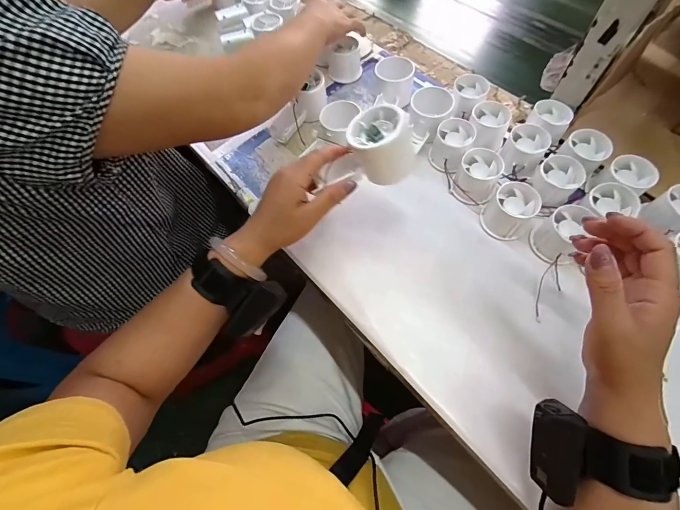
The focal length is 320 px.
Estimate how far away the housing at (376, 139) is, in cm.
32.0
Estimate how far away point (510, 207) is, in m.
0.370
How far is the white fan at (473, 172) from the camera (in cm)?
42.2
